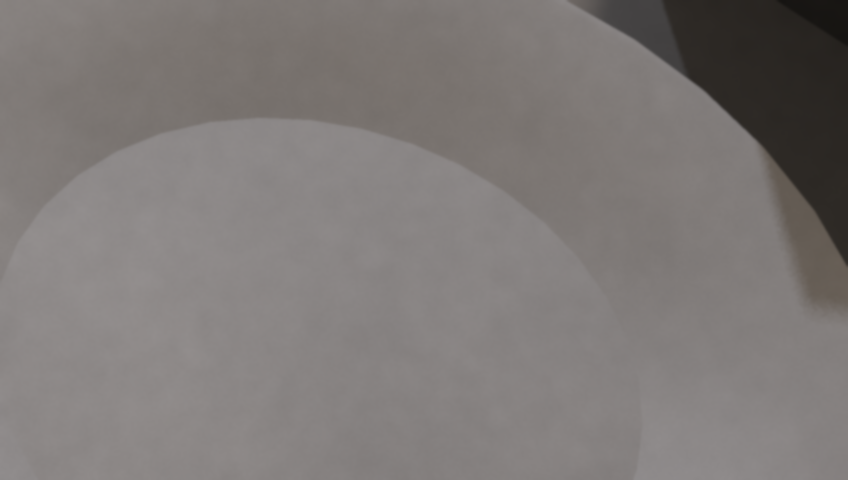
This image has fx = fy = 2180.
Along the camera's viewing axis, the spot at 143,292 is 48.2 centimetres out.
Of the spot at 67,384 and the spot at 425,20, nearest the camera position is the spot at 67,384.
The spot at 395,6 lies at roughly 54.8 centimetres from the camera.
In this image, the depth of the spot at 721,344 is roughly 50.4 centimetres.
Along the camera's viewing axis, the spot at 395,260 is 50.6 centimetres out.
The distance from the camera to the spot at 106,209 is 49.6 centimetres.
